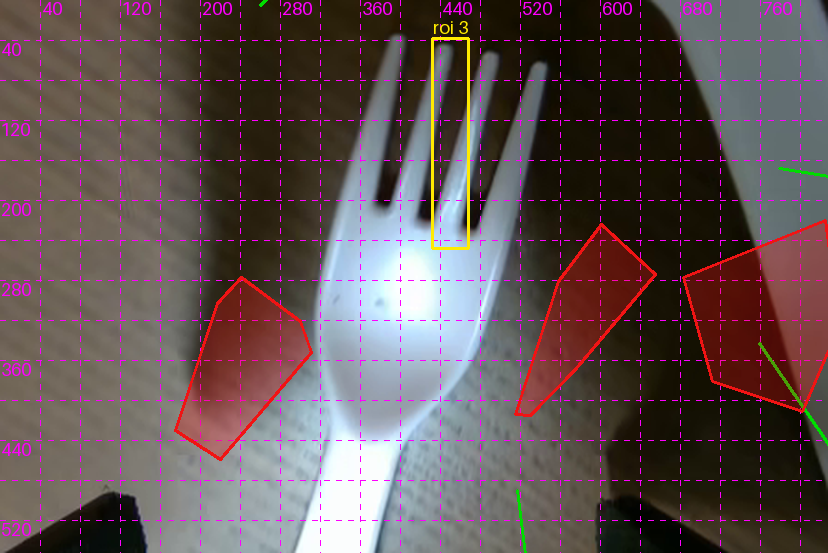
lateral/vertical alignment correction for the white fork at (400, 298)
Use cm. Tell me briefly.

Move the gripper 0.7 cm right and 3.3 cm up.

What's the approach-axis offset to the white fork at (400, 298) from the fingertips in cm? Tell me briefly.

That'd be 1.5 cm.

